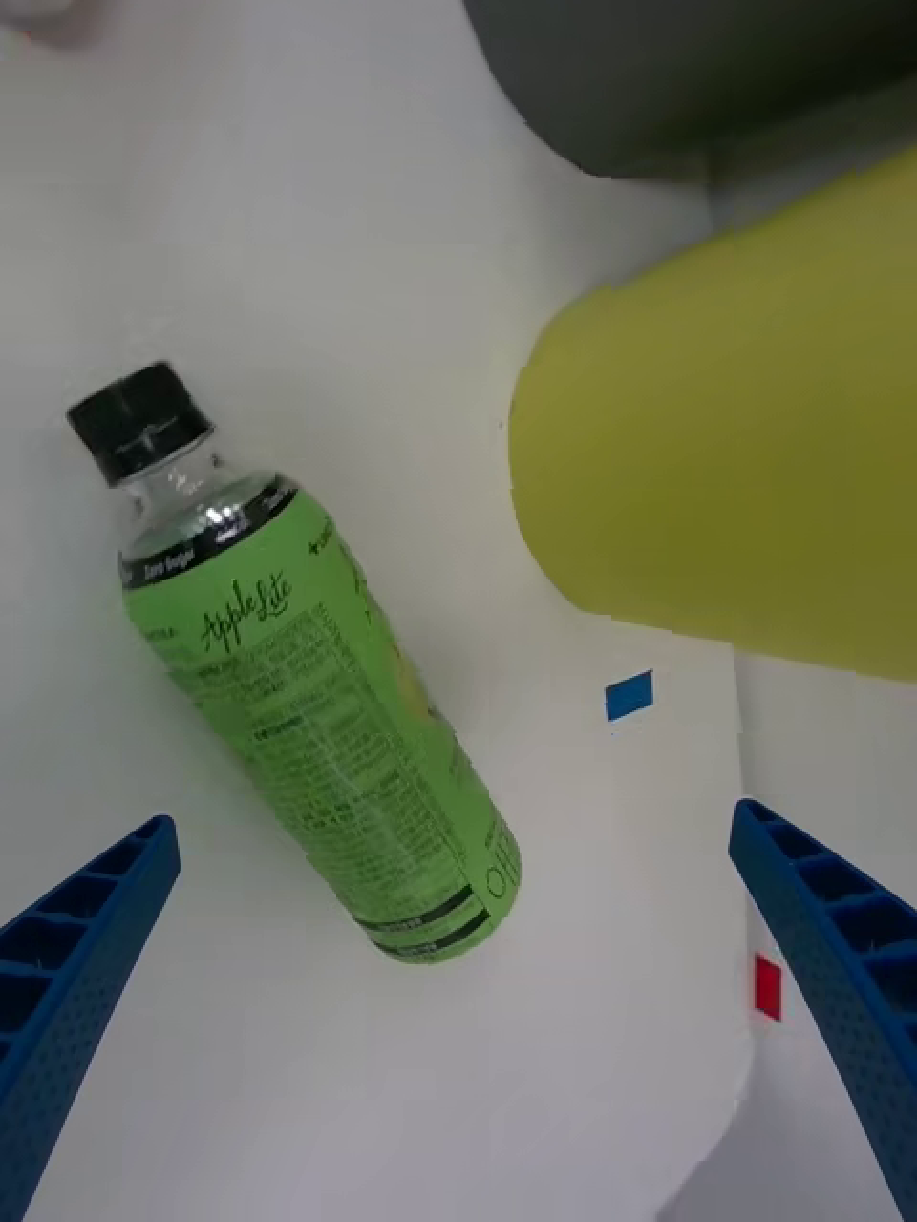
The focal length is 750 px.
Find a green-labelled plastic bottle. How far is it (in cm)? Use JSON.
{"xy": [316, 726], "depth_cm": 20.8}
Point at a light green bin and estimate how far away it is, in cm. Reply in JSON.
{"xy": [767, 480], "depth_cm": 22.5}
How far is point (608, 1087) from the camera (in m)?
0.410
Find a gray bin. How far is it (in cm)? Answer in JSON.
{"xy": [669, 77], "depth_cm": 26.8}
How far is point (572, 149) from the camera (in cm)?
32.2
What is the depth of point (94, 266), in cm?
21.9
